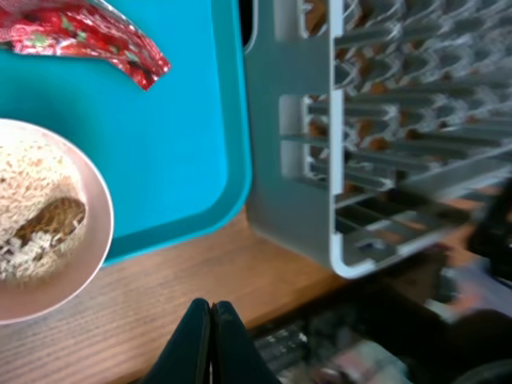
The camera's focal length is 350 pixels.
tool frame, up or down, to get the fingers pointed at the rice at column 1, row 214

Go down.

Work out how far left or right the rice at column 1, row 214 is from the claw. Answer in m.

About 0.131 m to the left, I think.

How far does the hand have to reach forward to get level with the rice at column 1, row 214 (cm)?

Around 11.6 cm forward.

